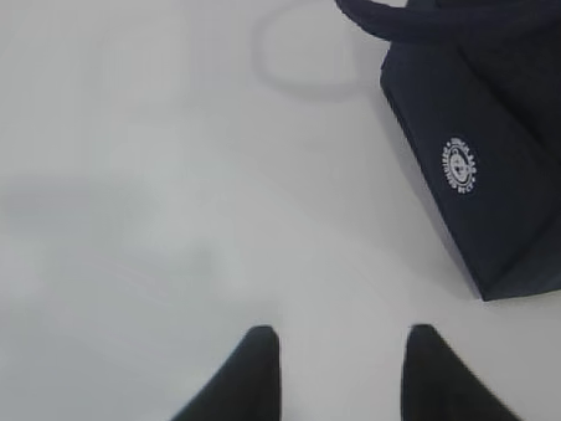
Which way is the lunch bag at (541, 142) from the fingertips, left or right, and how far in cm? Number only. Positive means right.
10.7
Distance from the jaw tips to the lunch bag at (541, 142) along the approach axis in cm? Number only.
21.2
